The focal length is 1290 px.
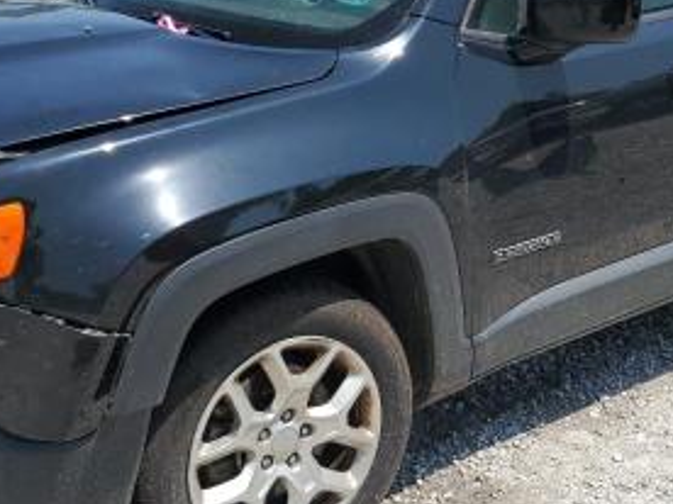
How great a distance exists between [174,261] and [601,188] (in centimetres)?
139

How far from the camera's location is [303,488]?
313cm

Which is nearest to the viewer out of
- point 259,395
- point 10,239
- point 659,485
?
point 10,239

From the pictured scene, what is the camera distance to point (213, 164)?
2.75 m

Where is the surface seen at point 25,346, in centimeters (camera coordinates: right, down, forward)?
(-62, 19, 261)

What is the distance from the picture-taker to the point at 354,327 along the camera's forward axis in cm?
306

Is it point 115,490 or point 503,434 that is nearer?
point 115,490

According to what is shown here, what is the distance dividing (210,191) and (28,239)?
0.39 meters

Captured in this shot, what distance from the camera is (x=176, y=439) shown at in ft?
9.38

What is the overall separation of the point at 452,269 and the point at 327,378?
41cm

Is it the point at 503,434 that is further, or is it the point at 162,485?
the point at 503,434

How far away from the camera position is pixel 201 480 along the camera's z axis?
9.96 feet

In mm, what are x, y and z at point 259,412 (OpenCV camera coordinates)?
(-178, 374, 3020)

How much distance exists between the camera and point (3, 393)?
8.62ft

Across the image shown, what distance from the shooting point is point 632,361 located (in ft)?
14.7

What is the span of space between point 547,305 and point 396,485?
68 cm

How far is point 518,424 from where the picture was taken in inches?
158

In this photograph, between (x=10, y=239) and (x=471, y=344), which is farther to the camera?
(x=471, y=344)

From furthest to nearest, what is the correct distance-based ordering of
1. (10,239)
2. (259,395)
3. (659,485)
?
(659,485) > (259,395) > (10,239)

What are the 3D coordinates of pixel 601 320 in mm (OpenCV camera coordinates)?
(759, 195, 3703)

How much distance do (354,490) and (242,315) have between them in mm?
613

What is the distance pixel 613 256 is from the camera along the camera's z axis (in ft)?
12.0

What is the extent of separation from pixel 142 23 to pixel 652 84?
1.43m
